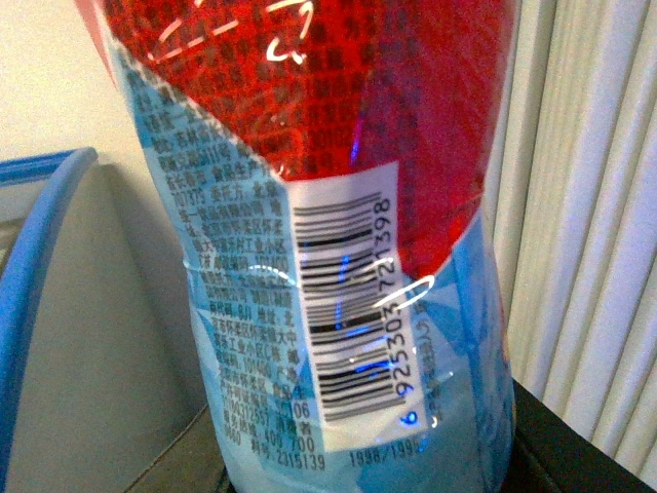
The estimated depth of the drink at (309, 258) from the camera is 0.059m.
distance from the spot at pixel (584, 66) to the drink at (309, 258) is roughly 0.357m
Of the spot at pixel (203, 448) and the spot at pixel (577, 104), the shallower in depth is the spot at pixel (203, 448).
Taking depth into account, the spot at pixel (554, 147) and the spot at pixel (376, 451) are 0.384m apart.
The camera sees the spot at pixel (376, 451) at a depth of 0.060m.
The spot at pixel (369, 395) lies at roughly 0.060m from the camera.
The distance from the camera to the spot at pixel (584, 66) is 0.315m.
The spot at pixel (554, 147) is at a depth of 0.366m.
